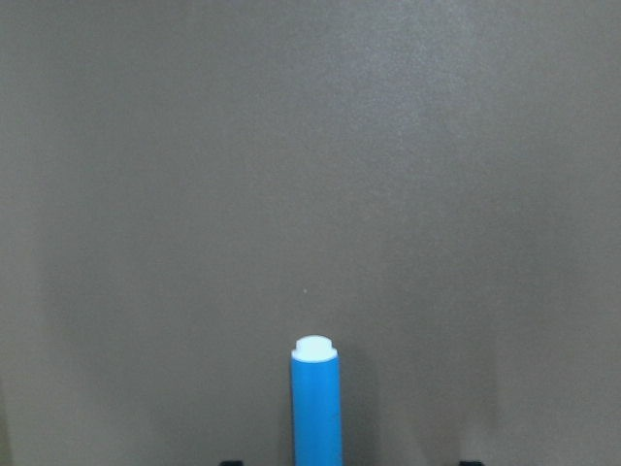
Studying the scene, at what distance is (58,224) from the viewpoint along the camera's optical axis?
0.17m

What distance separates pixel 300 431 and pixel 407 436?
0.129 feet

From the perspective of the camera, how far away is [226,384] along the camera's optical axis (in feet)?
0.52

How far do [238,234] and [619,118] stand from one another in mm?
141

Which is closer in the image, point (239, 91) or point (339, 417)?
point (339, 417)

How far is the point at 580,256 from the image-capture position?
0.15 m

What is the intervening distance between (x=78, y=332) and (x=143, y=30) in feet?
0.38

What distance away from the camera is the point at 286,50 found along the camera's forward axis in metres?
0.17

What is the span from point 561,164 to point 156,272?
15.0 centimetres

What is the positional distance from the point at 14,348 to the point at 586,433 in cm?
20.6

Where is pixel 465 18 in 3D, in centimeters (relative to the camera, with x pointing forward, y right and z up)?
(16.2, 5.6, 7.7)

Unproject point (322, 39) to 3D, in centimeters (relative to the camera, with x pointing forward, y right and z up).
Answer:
(16.5, 0.4, 7.1)

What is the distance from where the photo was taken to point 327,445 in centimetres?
14.0

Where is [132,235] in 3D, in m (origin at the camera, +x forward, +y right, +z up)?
(0.165, -0.066, -0.001)

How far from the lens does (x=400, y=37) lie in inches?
6.43

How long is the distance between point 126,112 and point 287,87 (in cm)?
6.1

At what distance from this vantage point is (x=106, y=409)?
161mm

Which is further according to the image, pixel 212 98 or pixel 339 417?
pixel 212 98

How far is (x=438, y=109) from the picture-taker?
0.16 metres

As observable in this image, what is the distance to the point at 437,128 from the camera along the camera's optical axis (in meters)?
0.16
